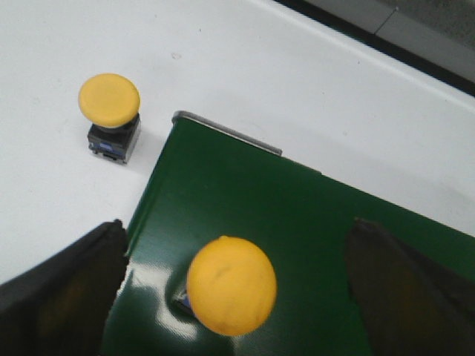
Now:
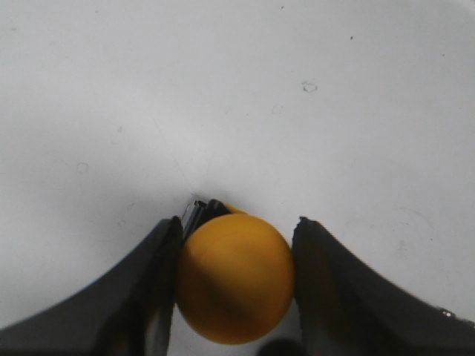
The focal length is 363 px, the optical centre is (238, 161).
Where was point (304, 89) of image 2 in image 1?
[173, 57]
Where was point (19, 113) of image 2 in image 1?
[2, 73]
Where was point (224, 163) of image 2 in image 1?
hidden
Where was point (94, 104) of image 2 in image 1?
[45, 68]
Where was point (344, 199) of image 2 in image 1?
[204, 116]
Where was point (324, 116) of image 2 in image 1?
[188, 71]
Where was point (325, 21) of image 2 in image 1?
[184, 23]
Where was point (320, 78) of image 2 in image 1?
[183, 52]
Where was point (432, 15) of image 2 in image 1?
[251, 18]
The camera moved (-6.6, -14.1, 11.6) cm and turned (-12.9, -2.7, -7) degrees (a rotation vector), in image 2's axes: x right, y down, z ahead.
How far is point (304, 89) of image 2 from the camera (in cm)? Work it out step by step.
In image 1: (173, 57)
Lens distortion: small
Corrected for the turn = (173, 57) rotated by (12.9, 2.7, 7) degrees = (205, -45)
Disparity in y = -45 - 89 = -134 px
Pixels from centre = -45 - 161 = -206 px
Depth = (focal length × move down - pixels from centre × move ahead) / disparity = (363 × (-14.1) - (-206) × 11.6) / (-134) = (-5118.3 - (-2389.6)) / (-134) = -2728.7 / (-134) = 20.4 cm
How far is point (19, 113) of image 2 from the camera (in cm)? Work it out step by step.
In image 1: (2, 73)
Lens distortion: small
Corrected for the turn = (2, 73) rotated by (12.9, 2.7, 7) degrees = (23, -46)
Disparity in y = -46 - 113 = -159 px
Pixels from centre = -46 - 161 = -207 px
Depth = (focal length × move down - pixels from centre × move ahead) / disparity = (363 × (-14.1) - (-207) × 11.6) / (-159) = (-5118.3 - (-2401.2)) / (-159) = -2717.1 / (-159) = 17.1 cm
